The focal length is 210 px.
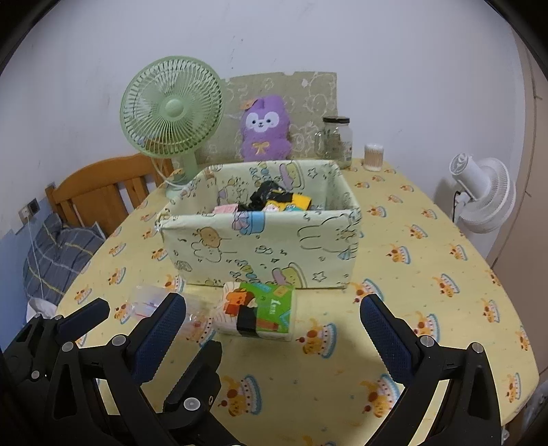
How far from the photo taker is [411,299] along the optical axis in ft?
0.627

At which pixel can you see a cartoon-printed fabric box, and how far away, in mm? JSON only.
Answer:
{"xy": [260, 247], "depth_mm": 189}

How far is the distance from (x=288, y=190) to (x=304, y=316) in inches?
7.19

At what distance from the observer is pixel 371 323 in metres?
0.092

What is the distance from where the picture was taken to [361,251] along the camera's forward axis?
0.265 meters

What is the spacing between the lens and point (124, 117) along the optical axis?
281mm

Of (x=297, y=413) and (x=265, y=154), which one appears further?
(x=265, y=154)

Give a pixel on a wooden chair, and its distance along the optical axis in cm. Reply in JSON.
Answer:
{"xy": [99, 191], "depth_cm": 68.0}

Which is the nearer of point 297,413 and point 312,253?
point 297,413

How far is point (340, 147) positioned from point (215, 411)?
0.566 m

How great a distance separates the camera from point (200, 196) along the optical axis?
0.896 ft

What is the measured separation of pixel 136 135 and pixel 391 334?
0.458 m

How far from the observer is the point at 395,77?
0.432 meters

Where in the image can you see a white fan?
(482, 196)

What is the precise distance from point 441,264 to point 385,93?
1.812 feet

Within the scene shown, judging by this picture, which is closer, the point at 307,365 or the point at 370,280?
the point at 307,365

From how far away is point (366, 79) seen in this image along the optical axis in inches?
18.06

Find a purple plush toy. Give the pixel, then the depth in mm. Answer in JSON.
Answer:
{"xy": [265, 129], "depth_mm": 495}

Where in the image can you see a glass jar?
(337, 140)

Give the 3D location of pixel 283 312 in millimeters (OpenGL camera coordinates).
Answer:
(10, -68, -176)

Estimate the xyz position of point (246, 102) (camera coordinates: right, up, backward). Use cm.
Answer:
(-7.3, 37.7, -51.5)

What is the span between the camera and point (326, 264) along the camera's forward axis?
0.197 meters

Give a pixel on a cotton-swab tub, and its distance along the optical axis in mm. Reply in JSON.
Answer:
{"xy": [373, 156], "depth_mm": 492}
